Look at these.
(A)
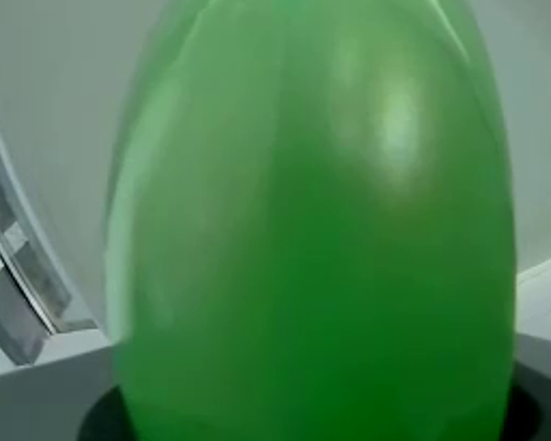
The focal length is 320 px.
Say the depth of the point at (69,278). 33cm
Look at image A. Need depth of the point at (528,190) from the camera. 30cm
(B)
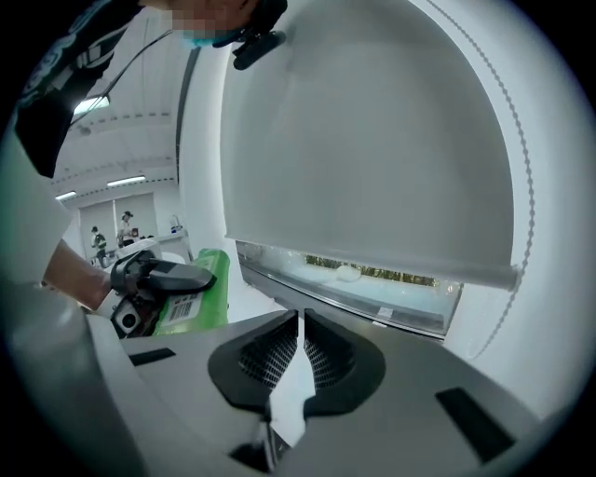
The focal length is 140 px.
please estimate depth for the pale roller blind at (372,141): 15cm
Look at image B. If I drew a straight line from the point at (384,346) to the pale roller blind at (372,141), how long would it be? 44cm
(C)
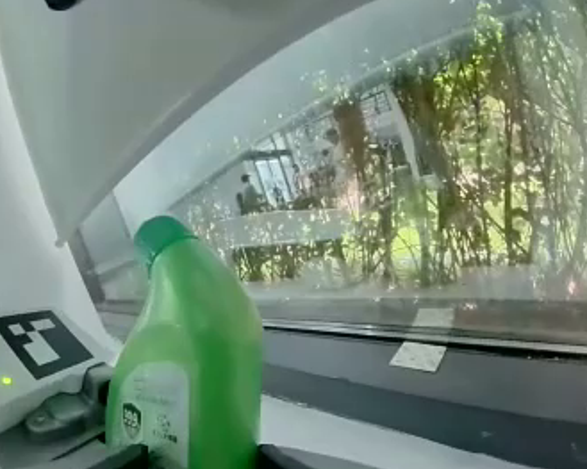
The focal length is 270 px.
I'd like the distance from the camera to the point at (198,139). 46cm
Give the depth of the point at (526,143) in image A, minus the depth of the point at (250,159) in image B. -11cm
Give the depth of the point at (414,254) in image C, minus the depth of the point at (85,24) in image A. 13cm
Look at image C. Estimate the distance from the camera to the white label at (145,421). 7cm
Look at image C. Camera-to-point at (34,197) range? 48cm
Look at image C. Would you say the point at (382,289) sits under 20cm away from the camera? No
